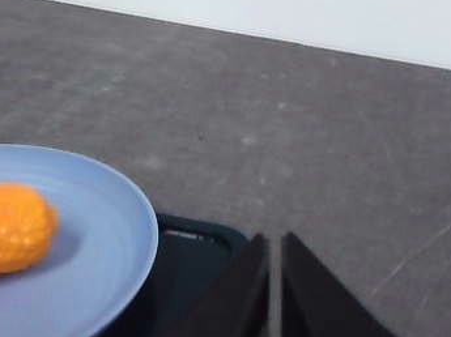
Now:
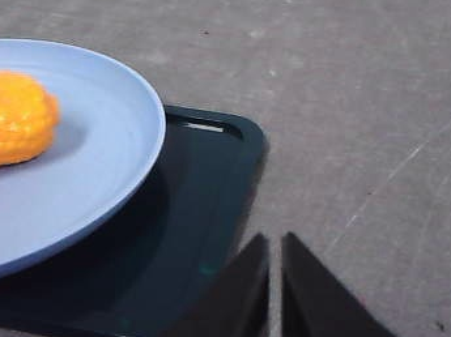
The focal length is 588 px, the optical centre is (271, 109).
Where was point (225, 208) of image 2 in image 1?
hidden
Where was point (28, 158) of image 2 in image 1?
[25, 267]
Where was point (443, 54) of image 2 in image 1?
[425, 167]
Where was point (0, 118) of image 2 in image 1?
[2, 230]
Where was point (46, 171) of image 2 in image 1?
[41, 281]
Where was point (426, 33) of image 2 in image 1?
[410, 145]
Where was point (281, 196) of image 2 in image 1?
hidden
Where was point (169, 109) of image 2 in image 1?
[161, 218]
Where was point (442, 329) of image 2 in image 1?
out of view
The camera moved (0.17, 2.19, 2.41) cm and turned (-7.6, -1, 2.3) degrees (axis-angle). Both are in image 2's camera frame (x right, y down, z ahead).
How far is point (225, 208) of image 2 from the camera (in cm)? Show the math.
In image 1: hidden, so can't triangulate
Estimated depth ≈ 29.8 cm
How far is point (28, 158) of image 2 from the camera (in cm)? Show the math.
In image 1: (25, 267)
Lens distortion: small
Without the rotation = (25, 267) rotated by (7.6, 1, -2.3) degrees = (48, 194)
Shift in y = 194 - 158 = 36 px
Pixels from centre = 194 - 109 = 85 px
Depth = (focal length · move down - pixels from centre · move ahead) / shift = (588 · 2.19 - 85 · 2.41) / 36 = (1287.72 - 204.85) / 36 = 1082.87 / 36 = 30.1 cm
